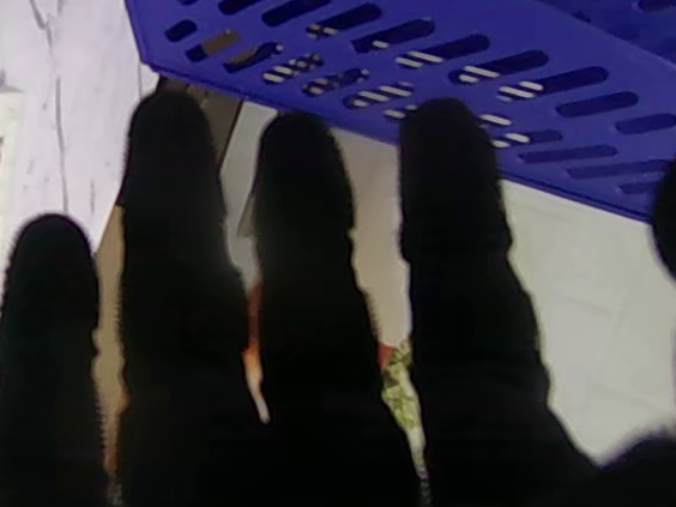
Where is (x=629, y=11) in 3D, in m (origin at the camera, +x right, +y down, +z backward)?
(0.133, -0.113, -0.320)

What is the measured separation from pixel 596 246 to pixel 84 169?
43.1 cm

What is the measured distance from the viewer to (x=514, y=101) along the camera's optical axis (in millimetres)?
299

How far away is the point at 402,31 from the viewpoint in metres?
0.286

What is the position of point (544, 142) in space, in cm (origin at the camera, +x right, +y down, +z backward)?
(9.2, -5.2, -31.4)

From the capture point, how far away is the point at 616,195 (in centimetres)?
33.1

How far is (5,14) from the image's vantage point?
28.3 centimetres

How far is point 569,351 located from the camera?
0.596 metres

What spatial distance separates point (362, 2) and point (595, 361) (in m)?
0.425

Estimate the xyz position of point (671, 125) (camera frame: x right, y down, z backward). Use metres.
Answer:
(0.132, -0.053, -0.284)

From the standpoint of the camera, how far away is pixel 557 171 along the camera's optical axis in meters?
0.328

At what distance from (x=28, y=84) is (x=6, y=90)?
0.026 meters

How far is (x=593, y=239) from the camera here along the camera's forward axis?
0.604 meters

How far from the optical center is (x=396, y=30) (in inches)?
11.24

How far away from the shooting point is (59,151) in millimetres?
396
